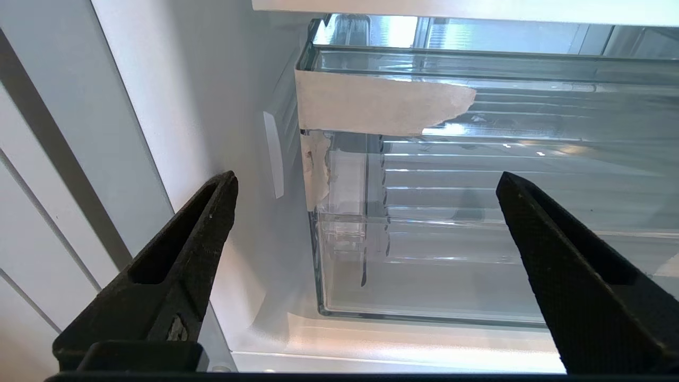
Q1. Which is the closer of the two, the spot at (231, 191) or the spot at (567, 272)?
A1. It looks like the spot at (567, 272) is nearer.

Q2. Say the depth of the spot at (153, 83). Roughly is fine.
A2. It's about 4 inches away.

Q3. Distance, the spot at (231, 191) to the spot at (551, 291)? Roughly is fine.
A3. Best guess: 4 inches.

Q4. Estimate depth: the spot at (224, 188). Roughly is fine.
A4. The camera is 4 inches from the spot at (224, 188).

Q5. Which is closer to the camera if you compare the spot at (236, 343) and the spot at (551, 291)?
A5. Pretty sure it's the spot at (551, 291).

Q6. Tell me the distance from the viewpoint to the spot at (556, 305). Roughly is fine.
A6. About 3 inches from the camera.

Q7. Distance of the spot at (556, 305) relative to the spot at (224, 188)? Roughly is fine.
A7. It comes to 4 inches.

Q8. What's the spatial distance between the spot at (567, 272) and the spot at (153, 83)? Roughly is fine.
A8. Straight line: 5 inches.

